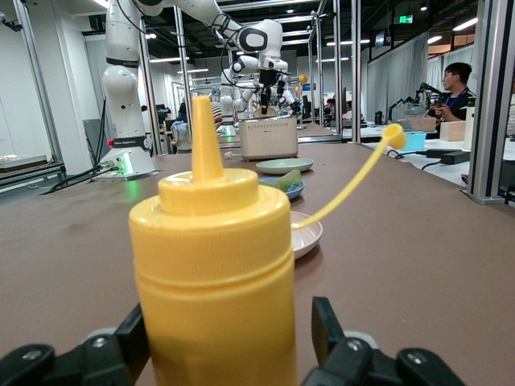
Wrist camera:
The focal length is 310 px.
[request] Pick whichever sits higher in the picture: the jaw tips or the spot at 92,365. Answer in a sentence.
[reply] The jaw tips are higher in the picture.
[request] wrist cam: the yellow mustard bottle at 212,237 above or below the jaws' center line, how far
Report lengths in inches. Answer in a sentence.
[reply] The yellow mustard bottle at 212,237 is 2.2 in up.
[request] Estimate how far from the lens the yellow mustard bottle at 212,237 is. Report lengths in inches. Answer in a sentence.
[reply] It's 3.6 in away.
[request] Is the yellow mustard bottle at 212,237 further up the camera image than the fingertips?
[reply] Yes.
